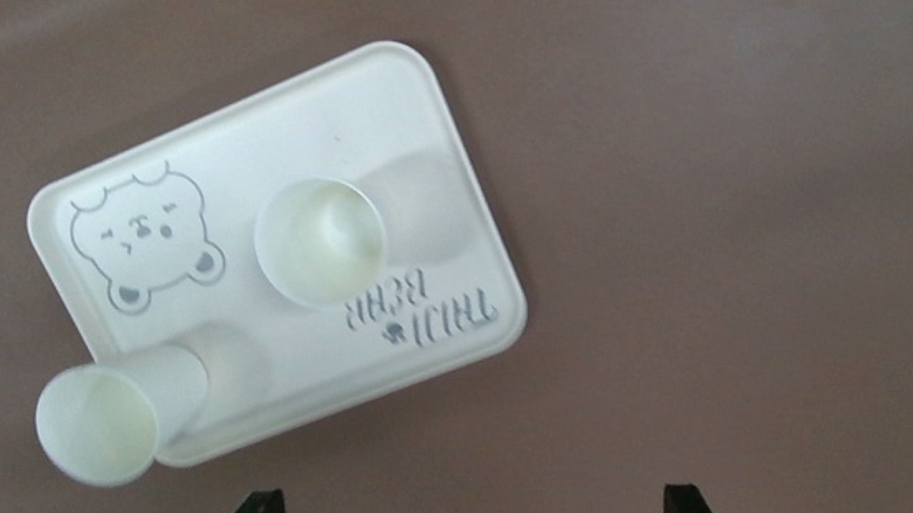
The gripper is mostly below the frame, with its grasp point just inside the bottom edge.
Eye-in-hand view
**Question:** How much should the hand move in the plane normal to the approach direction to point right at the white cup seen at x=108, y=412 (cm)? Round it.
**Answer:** left by 23 centimetres, down by 5 centimetres

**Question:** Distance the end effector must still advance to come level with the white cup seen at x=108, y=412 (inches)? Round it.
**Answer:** 8 inches

